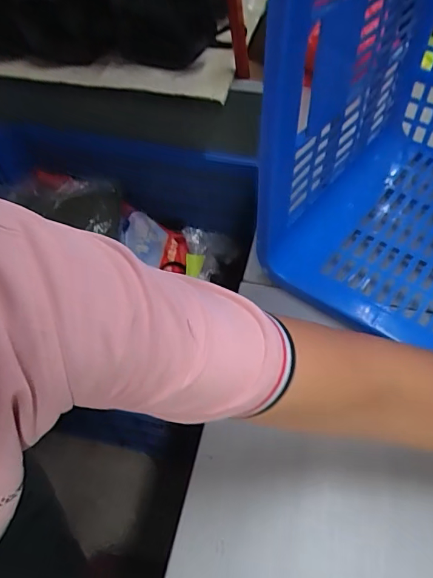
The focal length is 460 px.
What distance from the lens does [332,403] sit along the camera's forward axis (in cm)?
29.5

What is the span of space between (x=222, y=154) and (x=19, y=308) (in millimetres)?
685

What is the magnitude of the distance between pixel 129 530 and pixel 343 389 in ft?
3.07

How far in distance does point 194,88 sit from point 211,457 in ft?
1.85

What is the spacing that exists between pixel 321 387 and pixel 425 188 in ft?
1.37

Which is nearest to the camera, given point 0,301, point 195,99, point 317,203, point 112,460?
point 0,301

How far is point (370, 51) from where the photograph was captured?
0.44 metres

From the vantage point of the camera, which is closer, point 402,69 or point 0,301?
point 0,301

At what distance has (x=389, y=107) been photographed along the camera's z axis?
1.845 ft

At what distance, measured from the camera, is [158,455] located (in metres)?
1.09

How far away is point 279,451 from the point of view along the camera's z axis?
423mm

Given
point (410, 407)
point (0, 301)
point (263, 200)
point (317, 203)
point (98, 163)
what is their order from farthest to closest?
point (98, 163)
point (317, 203)
point (263, 200)
point (410, 407)
point (0, 301)

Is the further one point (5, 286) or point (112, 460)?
point (112, 460)

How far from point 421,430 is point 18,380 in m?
0.25

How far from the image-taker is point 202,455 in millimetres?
413

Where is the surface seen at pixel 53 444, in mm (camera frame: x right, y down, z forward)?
(-388, 370, 1122)

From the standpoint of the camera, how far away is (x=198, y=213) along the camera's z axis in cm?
94.1

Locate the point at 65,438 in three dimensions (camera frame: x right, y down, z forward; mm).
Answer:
(-359, 358, 1123)

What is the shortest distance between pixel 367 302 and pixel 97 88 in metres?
0.56

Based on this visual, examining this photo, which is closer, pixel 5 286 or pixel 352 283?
pixel 5 286

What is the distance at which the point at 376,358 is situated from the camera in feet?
1.02

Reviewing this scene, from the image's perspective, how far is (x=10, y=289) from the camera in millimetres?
185

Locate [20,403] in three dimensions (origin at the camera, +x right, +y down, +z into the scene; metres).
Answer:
(-0.082, 0.048, 0.199)
